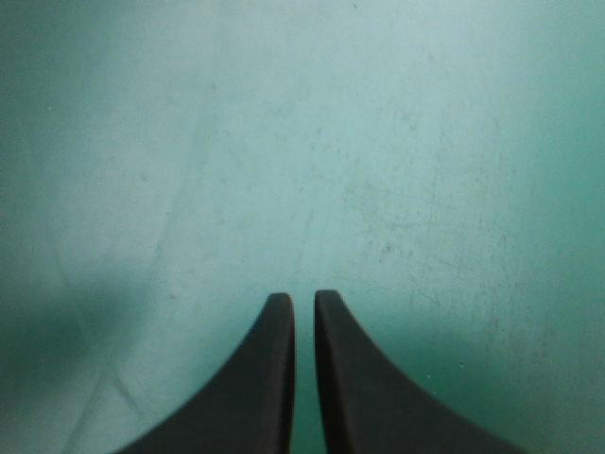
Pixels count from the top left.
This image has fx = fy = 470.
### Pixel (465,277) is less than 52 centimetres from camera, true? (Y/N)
Y.

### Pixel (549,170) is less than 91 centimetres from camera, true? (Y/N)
Y.

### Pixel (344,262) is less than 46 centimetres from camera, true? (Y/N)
Y.

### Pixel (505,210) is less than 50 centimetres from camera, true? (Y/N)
Y.

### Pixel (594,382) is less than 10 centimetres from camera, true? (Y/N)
N.

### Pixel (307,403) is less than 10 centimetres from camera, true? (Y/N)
N.

